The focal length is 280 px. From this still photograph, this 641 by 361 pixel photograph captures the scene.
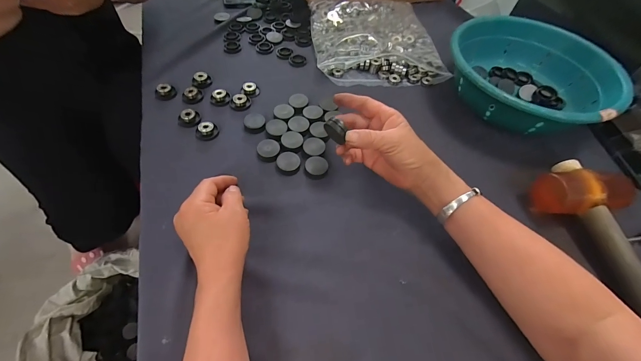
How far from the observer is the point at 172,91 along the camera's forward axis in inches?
18.93

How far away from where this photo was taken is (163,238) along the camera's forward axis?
32.3 centimetres

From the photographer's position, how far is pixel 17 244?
0.89 m

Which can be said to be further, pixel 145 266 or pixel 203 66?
pixel 203 66

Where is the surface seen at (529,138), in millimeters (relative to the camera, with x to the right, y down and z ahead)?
(326, -65, 440)

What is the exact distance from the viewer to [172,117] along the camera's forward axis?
17.69 inches

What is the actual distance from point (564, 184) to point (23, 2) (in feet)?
2.12

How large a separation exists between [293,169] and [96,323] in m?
0.64

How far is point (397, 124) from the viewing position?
328 millimetres

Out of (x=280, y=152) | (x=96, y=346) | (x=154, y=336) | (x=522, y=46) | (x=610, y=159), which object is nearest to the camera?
(x=154, y=336)

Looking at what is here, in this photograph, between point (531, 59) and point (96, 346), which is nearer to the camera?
point (531, 59)

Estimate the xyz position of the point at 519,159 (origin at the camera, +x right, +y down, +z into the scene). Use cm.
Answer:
(29.4, -3.1, 41.6)

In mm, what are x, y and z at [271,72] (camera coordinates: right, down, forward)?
(-93, -205, 532)

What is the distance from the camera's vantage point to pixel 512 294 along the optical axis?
11.20 inches

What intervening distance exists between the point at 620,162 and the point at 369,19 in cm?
51.6

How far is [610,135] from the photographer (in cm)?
45.9

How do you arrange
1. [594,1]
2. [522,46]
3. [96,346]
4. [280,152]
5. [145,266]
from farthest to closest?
[594,1] → [96,346] → [522,46] → [280,152] → [145,266]

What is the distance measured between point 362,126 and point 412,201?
11.7 centimetres

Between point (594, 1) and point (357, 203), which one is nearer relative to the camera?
point (357, 203)

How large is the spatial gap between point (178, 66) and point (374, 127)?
1.329 feet

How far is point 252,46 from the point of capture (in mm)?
574

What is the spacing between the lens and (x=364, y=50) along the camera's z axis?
546 millimetres

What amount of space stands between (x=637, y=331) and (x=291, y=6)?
0.76 meters
